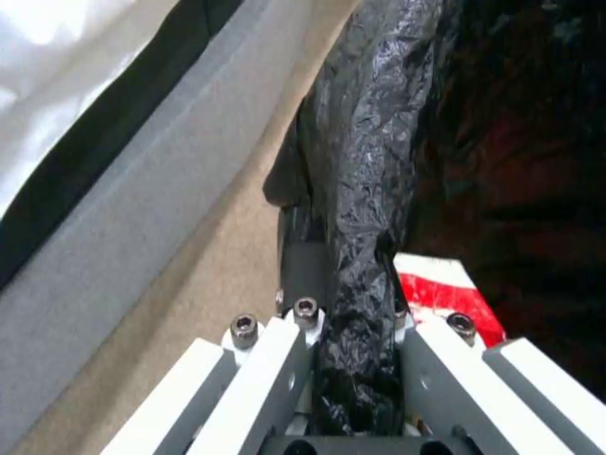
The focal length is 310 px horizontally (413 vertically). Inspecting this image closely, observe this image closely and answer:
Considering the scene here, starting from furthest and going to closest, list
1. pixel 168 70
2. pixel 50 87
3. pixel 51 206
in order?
pixel 168 70 → pixel 51 206 → pixel 50 87

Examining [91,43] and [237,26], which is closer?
[91,43]

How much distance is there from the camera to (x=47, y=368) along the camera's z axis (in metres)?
0.371

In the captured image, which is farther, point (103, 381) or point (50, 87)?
point (103, 381)

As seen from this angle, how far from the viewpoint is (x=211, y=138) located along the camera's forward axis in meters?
0.461

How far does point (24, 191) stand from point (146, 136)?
132 mm

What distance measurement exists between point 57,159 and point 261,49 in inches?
12.57

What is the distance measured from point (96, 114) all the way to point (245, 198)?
0.278 meters

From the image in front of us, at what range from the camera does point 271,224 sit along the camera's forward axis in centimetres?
53.8

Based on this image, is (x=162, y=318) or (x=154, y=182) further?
(x=162, y=318)

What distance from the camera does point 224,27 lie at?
44.7 cm

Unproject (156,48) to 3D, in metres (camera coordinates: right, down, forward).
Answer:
(-0.165, -0.151, 0.341)

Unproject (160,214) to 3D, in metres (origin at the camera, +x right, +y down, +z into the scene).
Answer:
(-0.203, -0.017, 0.433)

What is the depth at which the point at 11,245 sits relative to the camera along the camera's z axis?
0.891 feet

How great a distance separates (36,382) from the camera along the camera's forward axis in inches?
14.51

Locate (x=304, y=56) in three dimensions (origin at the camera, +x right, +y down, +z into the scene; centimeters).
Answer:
(-0.1, -30.5, 72.4)

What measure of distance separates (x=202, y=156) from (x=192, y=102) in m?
0.073

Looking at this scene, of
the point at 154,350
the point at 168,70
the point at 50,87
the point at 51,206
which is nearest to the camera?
the point at 50,87

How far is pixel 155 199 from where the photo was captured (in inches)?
16.13

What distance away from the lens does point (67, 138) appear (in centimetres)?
28.2

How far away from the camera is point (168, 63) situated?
1.206 feet

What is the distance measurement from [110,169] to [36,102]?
0.155 m

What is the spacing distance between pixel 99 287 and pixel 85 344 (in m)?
0.074
